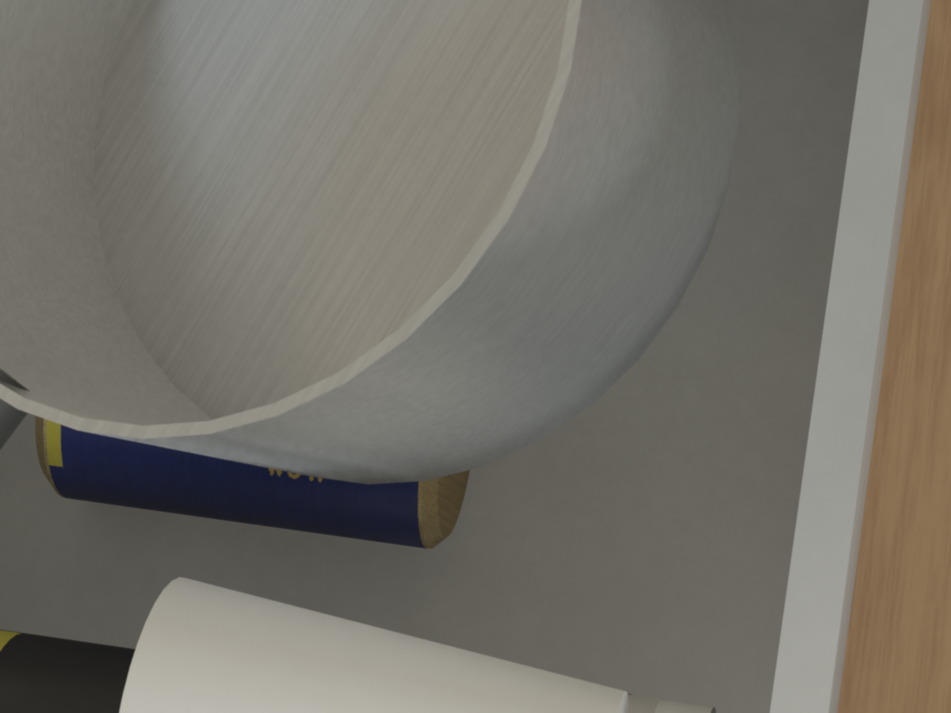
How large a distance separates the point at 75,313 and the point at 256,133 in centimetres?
7.1

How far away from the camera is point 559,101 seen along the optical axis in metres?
0.571

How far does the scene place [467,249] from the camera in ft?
2.292

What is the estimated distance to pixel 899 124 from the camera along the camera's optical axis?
66.2 centimetres

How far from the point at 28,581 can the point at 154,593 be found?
0.041 metres

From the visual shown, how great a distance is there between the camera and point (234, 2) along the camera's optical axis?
0.741 m

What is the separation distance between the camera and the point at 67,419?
60.9cm

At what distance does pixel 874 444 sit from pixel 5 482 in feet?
0.893

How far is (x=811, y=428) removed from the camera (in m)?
0.639

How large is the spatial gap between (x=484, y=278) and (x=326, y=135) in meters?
0.154

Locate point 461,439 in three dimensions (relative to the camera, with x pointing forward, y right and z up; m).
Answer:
(0.658, -0.003, -0.021)

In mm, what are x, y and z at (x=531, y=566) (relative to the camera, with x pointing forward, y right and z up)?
(808, 17, -64)

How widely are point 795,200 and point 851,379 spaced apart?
0.670ft

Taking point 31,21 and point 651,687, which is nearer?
point 31,21

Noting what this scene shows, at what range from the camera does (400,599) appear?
0.809 metres

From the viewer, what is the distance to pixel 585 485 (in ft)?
2.673

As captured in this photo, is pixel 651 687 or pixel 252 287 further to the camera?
pixel 651 687

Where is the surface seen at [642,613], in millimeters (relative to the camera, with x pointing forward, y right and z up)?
(799, 50, -78)

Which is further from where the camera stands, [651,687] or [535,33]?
[651,687]

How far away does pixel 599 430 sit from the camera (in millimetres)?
820

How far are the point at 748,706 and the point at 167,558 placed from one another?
0.185m
